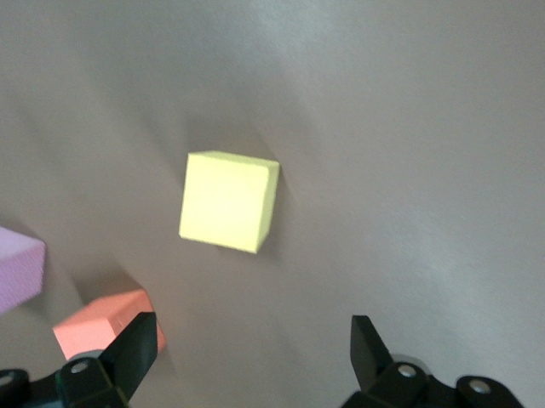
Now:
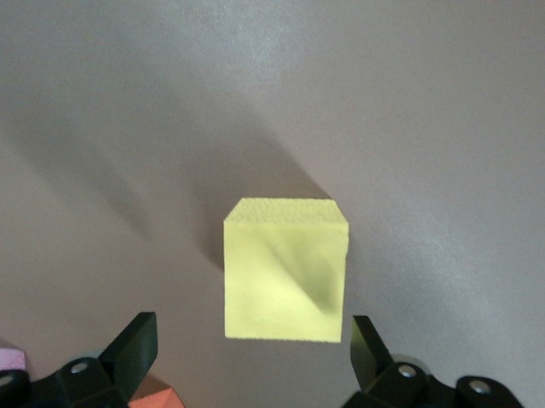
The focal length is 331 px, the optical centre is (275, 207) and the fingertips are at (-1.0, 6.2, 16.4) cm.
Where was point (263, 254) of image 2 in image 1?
[212, 180]
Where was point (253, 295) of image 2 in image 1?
[203, 209]
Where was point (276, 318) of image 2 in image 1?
[215, 227]
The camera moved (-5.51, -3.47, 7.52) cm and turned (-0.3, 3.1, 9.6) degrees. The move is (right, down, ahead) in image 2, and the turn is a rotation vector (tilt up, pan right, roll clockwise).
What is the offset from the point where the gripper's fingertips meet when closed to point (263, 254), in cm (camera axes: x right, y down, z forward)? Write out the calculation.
Same point in image 1: (212, 180)
Lens distortion: small
Without the rotation = (212, 180) rotated by (0.3, -3.1, -9.6) degrees = (189, 190)
Disparity in x = 189 - 263 = -74 px
Pixels from centre = 189 - 275 = -86 px
Depth = (focal length × move right - pixels from centre × move ahead) / disparity = (331 × (-5.51) - (-86) × 7.52) / (-74) = (-1823.81 - (-646.72)) / (-74) = -1177.09 / (-74) = 15.9 cm
Right of the camera = (x - centre x) × depth / focal length = (263 - 275) × 15.9 / 331 = -0.6 cm
Down from the camera = (y - centre y) × depth / focal length = (254 - 207) × 15.9 / 331 = 2.3 cm
Offset = (right, down, depth) - fingertips = (-0.6, 2.3, 15.9) - (-1.0, 6.2, 16.4) = (0.4, -3.9, -0.5) cm
Between the fingers? no
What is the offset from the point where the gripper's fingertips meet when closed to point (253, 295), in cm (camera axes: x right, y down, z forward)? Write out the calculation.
Same point in image 1: (203, 209)
Lens distortion: small
Without the rotation = (203, 209) rotated by (0.3, -3.1, -9.6) degrees = (185, 221)
Disparity in y = 221 - 295 = -74 px
Pixels from centre = 221 - 207 = 14 px
Depth = (focal length × move down - pixels from centre × move ahead) / disparity = (331 × (-3.47) - 14 × 7.52) / (-74) = (-1148.57 - 105.28) / (-74) = -1253.85 / (-74) = 16.9 cm
Right of the camera = (x - centre x) × depth / focal length = (253 - 275) × 16.9 / 331 = -1.1 cm
Down from the camera = (y - centre y) × depth / focal length = (295 - 207) × 16.9 / 331 = 4.5 cm
Offset = (right, down, depth) - fingertips = (-1.1, 4.5, 16.9) - (-1.0, 6.2, 16.4) = (-0.1, -1.7, 0.5) cm
Between the fingers? maybe
